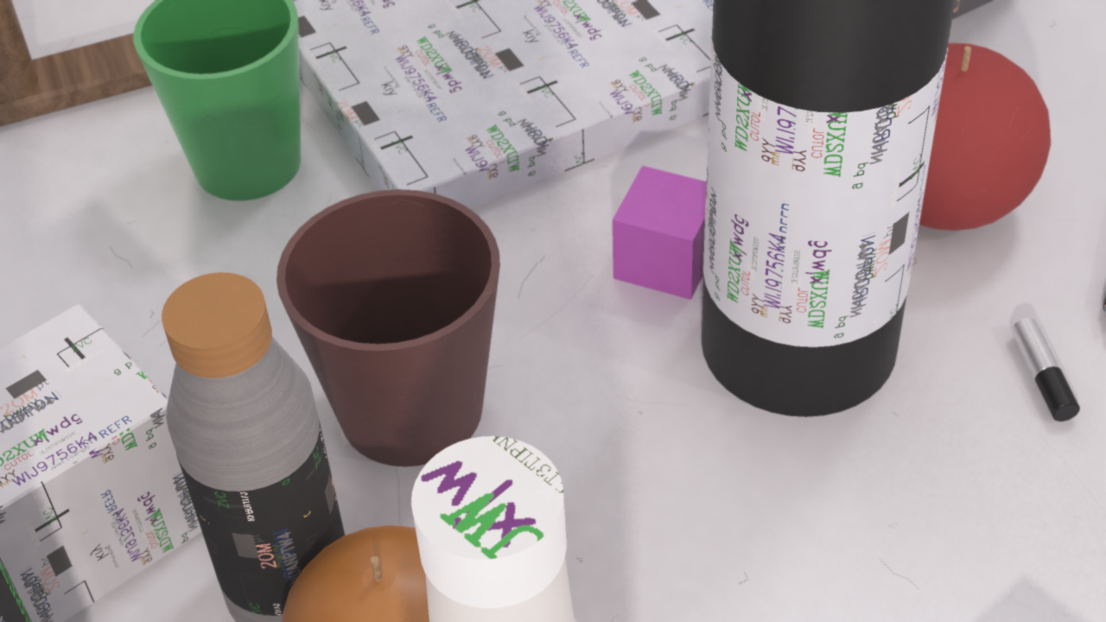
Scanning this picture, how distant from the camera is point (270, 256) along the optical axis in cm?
71.1

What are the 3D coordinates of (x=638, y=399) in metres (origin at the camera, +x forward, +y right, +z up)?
(0.651, 0.032, -0.034)

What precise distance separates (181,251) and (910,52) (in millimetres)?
332

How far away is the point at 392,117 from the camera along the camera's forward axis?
28.90 inches

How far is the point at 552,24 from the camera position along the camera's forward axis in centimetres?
77.3

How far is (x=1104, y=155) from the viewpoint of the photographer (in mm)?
732

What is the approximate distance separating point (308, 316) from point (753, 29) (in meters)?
0.196

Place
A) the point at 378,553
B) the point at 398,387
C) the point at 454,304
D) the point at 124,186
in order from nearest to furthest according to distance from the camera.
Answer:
the point at 378,553 → the point at 398,387 → the point at 454,304 → the point at 124,186

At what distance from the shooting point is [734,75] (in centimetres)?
54.4

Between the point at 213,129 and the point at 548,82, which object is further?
the point at 548,82

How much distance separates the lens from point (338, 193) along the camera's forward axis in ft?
2.411

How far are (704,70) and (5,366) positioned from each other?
0.326 meters

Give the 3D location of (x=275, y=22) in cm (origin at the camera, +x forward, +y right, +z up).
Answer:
(71.9, -11.7, 12.1)

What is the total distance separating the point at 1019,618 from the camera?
580 mm

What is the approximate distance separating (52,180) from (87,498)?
0.744 ft

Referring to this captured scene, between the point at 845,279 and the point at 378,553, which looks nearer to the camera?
the point at 378,553

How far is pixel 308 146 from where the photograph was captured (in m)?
0.756
